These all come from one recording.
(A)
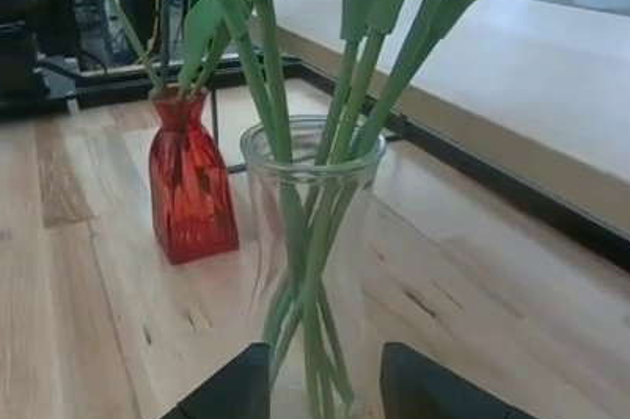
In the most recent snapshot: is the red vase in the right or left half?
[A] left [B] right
[A]
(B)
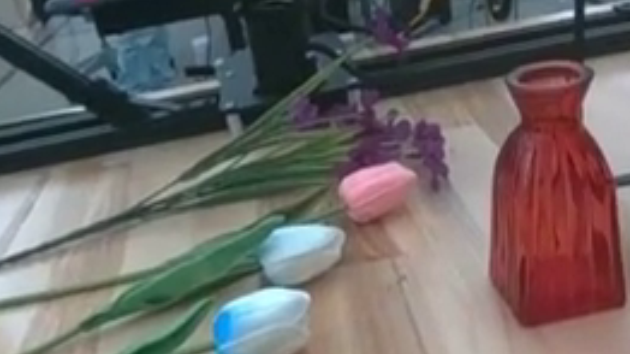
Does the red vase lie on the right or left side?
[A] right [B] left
[A]
